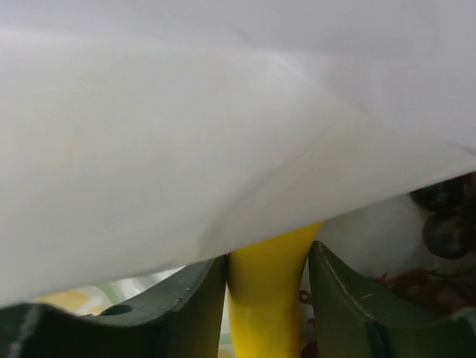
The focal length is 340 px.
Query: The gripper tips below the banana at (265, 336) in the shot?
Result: No.
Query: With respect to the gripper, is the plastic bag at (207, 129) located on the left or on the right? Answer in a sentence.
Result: To center on the plastic bag at (207, 129), the arm must translate left.
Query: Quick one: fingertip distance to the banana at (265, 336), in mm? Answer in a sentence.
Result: The straight-line distance between the gripper tips and the banana at (265, 336) is 39 mm.
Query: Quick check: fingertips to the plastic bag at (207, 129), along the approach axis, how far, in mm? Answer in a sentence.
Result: The axial distance from the jaws to the plastic bag at (207, 129) is 7 mm.
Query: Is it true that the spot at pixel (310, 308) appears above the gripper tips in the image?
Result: No.
